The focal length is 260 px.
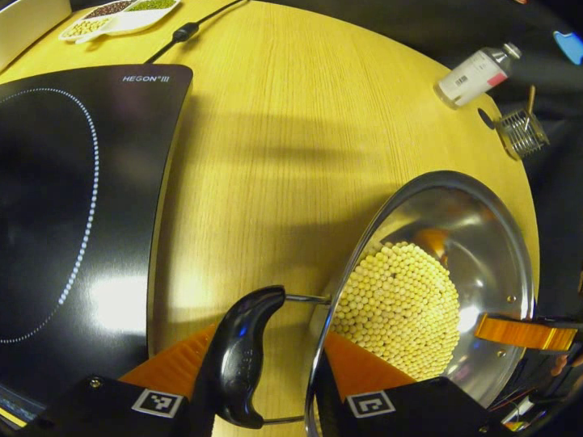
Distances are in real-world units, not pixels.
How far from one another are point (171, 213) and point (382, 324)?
0.605ft

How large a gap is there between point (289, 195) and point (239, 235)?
5.2 cm

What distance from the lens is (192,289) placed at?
159 mm

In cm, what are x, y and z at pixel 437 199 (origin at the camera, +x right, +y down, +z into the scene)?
(11.2, -1.7, 17.5)

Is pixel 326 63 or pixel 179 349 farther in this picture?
pixel 326 63

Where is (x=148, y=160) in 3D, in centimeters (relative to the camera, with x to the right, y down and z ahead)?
(-8.1, -3.8, 12.7)

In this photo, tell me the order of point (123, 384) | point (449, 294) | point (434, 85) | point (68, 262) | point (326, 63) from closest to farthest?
1. point (123, 384)
2. point (68, 262)
3. point (449, 294)
4. point (326, 63)
5. point (434, 85)

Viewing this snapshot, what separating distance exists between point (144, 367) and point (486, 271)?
29.6cm

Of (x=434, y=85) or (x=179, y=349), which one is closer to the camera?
(x=179, y=349)

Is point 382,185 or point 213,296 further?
point 382,185

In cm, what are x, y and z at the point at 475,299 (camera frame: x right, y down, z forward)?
(19.8, 9.5, 21.2)

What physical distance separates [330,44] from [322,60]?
0.057 m

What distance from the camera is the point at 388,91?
10.67 inches

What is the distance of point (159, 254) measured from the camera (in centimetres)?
15.7

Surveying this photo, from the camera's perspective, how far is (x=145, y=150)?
5.04 inches

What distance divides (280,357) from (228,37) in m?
0.370

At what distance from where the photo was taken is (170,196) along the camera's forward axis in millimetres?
169

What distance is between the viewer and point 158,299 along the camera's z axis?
149 millimetres

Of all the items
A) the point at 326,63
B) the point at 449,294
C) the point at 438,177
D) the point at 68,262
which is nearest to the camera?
the point at 68,262

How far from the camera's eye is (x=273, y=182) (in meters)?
0.197

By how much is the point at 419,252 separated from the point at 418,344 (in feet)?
0.310

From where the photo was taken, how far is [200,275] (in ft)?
0.536

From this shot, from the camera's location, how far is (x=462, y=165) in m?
0.279
